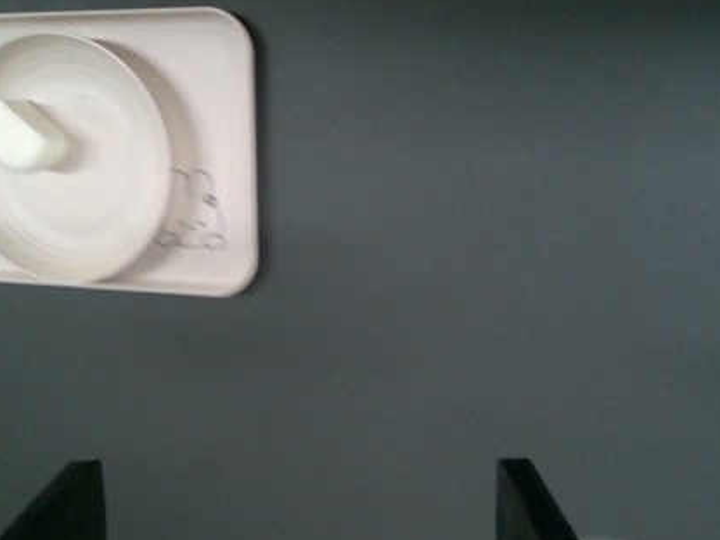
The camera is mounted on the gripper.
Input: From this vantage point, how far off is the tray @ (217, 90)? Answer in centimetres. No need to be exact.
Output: 50 centimetres.
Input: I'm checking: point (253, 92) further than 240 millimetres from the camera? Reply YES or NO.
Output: YES.
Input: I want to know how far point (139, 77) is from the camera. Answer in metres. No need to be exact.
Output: 0.51 metres.
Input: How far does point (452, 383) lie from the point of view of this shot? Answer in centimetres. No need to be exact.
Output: 53 centimetres.
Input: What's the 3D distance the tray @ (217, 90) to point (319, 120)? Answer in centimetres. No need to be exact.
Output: 8 centimetres.
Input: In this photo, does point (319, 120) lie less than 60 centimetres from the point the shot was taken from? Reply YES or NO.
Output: YES.
